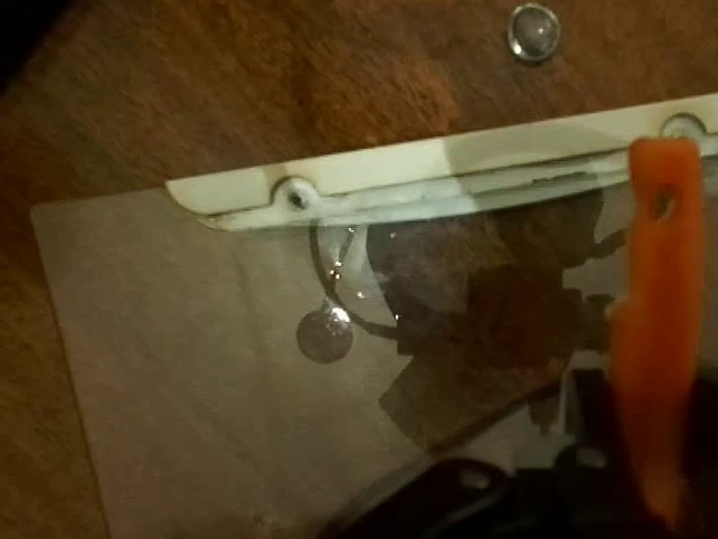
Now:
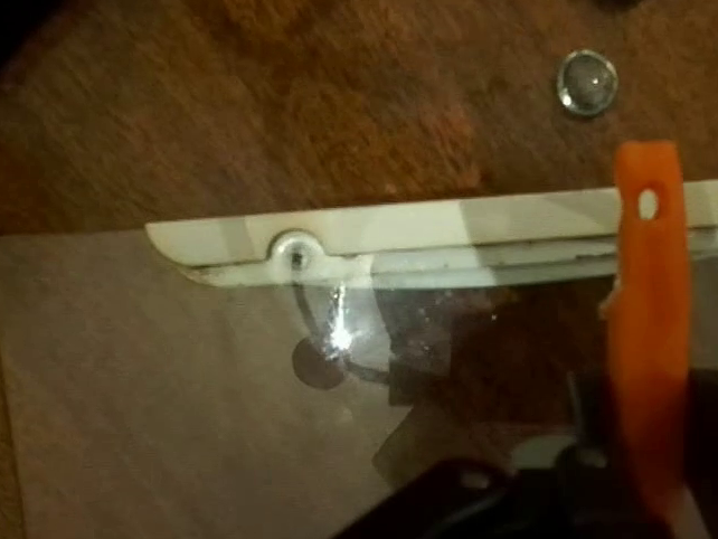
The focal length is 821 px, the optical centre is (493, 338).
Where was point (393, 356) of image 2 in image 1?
[383, 278]
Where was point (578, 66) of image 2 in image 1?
[525, 18]
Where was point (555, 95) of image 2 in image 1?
[507, 46]
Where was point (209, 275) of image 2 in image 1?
[223, 221]
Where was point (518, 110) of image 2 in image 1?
[476, 61]
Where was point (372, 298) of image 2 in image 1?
[364, 231]
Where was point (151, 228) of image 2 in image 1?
[170, 185]
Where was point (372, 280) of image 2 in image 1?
[363, 215]
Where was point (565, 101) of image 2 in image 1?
[516, 50]
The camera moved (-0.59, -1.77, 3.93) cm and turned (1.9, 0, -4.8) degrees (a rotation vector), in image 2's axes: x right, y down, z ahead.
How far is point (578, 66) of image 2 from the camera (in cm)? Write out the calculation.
Match in image 1: (525, 18)
Lens distortion: small
Without the rotation = (525, 18) rotated by (-1.9, 0, 4.8) degrees = (550, 53)
Parallax in x = 550 - 578 = -28 px
Pixels from centre = 550 - 493 = 57 px
Depth = (focal length · move right - pixels from centre · move ahead) / parallax = (821 · (-0.59) - 57 · 3.93) / (-28) = (-484.39 - 224.01) / (-28) = -708.4 / (-28) = 25.3 cm
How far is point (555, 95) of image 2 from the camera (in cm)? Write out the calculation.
Match in image 1: (507, 46)
Lens distortion: small
Without the rotation = (507, 46) rotated by (-1.9, 0, 4.8) degrees = (530, 78)
Parallax in x = 530 - 555 = -25 px
Pixels from centre = 530 - 493 = 37 px
Depth = (focal length · move right - pixels from centre · move ahead) / parallax = (821 · (-0.59) - 37 · 3.93) / (-25) = (-484.39 - 145.41) / (-25) = -629.8 / (-25) = 25.2 cm
